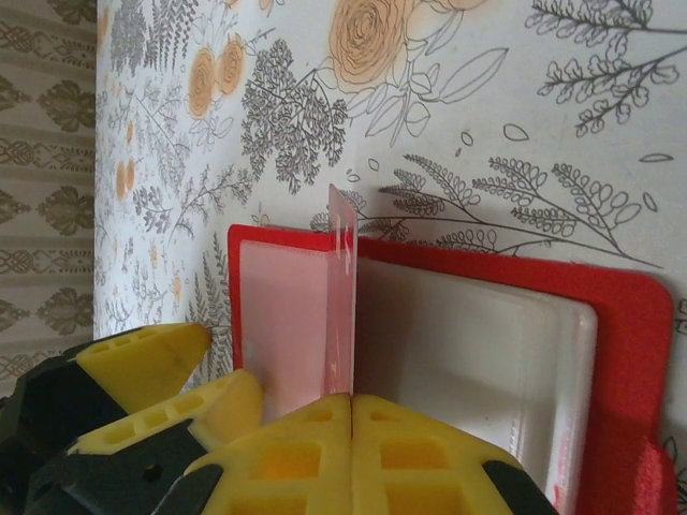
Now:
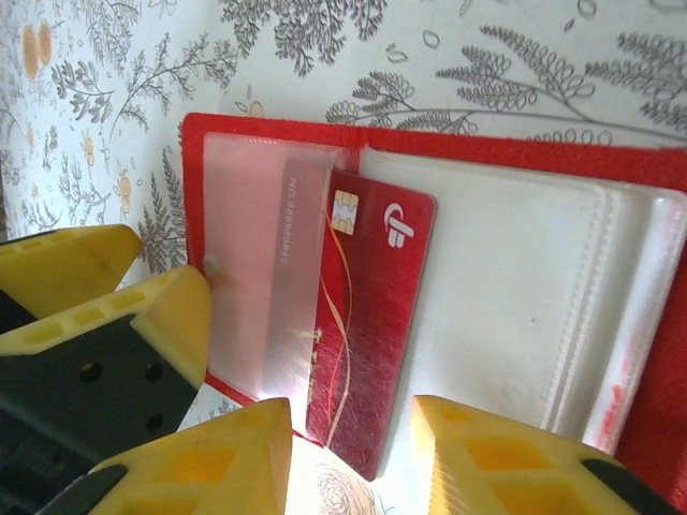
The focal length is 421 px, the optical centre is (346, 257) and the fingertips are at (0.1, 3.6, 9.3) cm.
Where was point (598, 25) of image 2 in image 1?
[476, 152]
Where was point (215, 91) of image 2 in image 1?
[238, 207]
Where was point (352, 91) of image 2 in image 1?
[326, 205]
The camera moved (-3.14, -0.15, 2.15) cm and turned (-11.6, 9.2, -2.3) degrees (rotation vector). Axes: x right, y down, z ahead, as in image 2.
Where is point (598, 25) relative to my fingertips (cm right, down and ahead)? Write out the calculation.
Match in image 1: (476, 152)
Lens distortion: small
With the camera's turn undone = (476, 152) rotated by (11.6, -9.2, 2.3) degrees = (417, 66)
Disparity in x = 417 - 598 = -181 px
Pixels from centre = 417 - 346 = 71 px
Depth = (focal length * move right - pixels from centre * move ahead) / disparity = (421 * (-3.14) - 71 * 2.15) / (-181) = (-1321.94 - 152.65) / (-181) = -1474.59 / (-181) = 8.1 cm
Right of the camera = (x - centre x) * depth / focal length = (598 - 346) * 8.1 / 421 = 4.8 cm
Down from the camera = (y - centre y) * depth / focal length = (25 - 257) * 8.1 / 421 = -4.5 cm
From the fingertips = (right, down, depth) - fingertips = (4.8, -4.5, 8.1) - (0.1, 3.6, 9.3) = (4.7, -8.1, -1.2) cm
Between the fingers? no
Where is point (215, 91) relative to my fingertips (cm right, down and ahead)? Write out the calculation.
Match in image 1: (238, 207)
Lens distortion: small
With the camera's turn undone = (238, 207) rotated by (11.6, -9.2, 2.3) degrees = (159, 105)
Disparity in x = 159 - 215 = -56 px
Pixels from centre = 159 - 346 = -187 px
Depth = (focal length * move right - pixels from centre * move ahead) / disparity = (421 * (-3.14) - (-187) * 2.15) / (-56) = (-1321.94 - (-402.05)) / (-56) = -919.89 / (-56) = 16.4 cm
Right of the camera = (x - centre x) * depth / focal length = (215 - 346) * 16.4 / 421 = -5.1 cm
Down from the camera = (y - centre y) * depth / focal length = (91 - 257) * 16.4 / 421 = -6.5 cm
From the fingertips = (right, down, depth) - fingertips = (-5.1, -6.5, 16.4) - (0.1, 3.6, 9.3) = (-5.2, -10.1, 7.1) cm
Between the fingers? no
